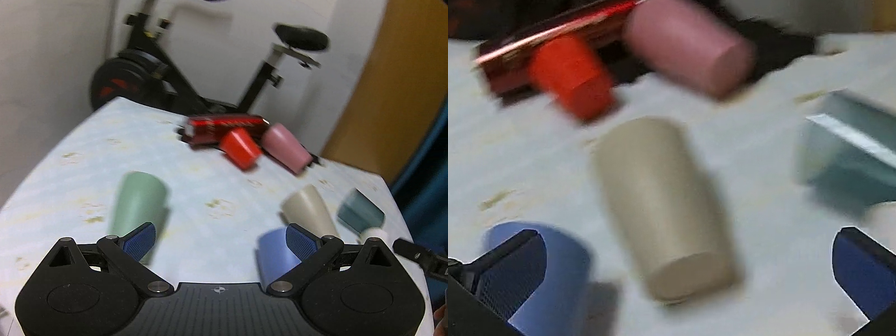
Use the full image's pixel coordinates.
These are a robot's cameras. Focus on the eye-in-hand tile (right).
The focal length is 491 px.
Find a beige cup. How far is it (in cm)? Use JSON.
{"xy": [663, 206], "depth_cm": 27.3}
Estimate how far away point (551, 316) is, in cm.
20.9
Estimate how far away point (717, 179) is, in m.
0.358
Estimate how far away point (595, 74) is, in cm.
42.0
